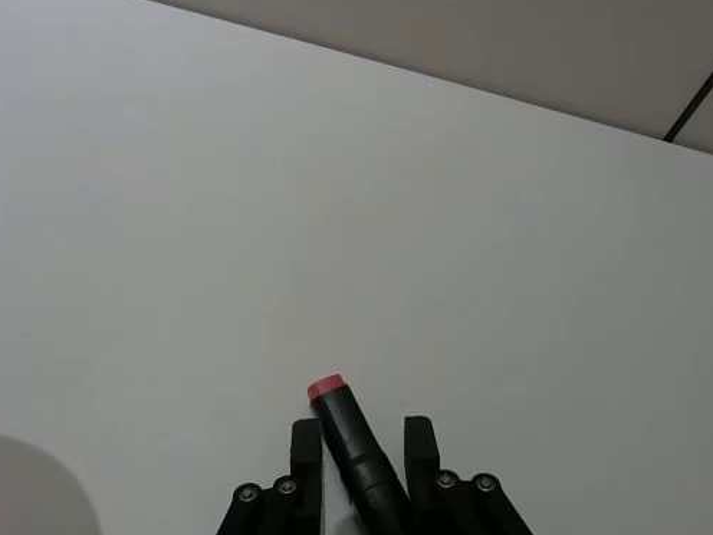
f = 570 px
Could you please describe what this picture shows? The picture shows a plain white surface viewed from above a black two-jawed gripper, with a dark cylindrical object that has a red end lying between the jaws.
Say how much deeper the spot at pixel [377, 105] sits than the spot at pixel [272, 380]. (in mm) 62 mm
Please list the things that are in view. Black gripper jaws, red-ended black cylindrical object, white surface
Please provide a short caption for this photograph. A black, red-ended marker-like object lies between the jaws of a gripper on a pale surface.
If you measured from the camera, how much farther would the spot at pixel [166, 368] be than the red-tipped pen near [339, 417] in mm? 35 mm
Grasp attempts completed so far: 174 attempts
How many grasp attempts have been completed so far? A total of 174 grasp attempts have been completed so far.
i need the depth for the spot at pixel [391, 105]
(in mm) 266 mm
